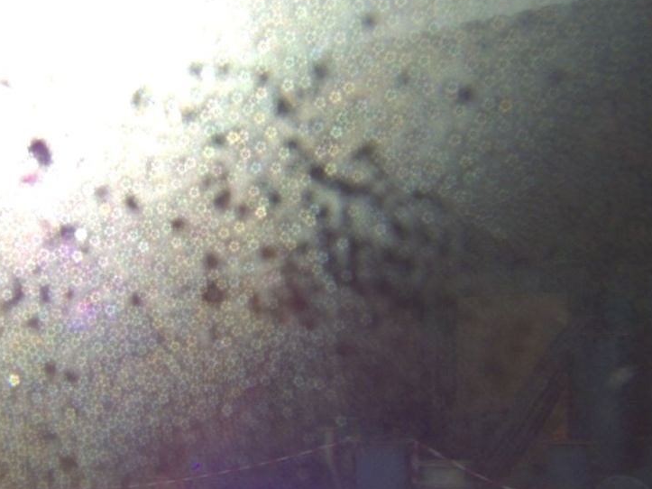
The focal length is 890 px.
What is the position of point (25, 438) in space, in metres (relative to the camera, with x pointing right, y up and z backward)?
(-3.67, -2.27, -10.33)

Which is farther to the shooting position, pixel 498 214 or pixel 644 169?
pixel 498 214

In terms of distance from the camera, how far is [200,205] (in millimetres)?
17064

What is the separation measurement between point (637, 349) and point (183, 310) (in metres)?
15.5

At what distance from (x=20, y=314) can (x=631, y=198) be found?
10.6 metres

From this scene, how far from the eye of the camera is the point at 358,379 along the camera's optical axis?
1759 centimetres

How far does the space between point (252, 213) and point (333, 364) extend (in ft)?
19.0

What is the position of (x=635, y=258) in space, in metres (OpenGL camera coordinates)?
(6.19, -0.38, -20.12)

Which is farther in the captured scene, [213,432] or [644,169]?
[644,169]

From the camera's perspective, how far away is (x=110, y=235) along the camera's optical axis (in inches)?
758

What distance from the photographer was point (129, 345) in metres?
8.47

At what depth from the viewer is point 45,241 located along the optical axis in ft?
64.8

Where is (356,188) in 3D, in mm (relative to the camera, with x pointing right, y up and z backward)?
(472, 933, -16180)

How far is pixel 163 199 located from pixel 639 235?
30.7 feet

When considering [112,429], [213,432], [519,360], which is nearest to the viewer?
[112,429]

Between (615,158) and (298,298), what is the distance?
9.46 meters

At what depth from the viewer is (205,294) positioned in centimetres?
2350

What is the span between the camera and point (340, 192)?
53.6 feet

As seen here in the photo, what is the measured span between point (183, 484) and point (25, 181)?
8975 mm

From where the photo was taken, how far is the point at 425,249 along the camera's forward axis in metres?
20.2

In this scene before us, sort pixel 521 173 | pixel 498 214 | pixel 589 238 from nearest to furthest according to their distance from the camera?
pixel 521 173
pixel 589 238
pixel 498 214

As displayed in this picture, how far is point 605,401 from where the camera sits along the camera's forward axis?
8.80 metres
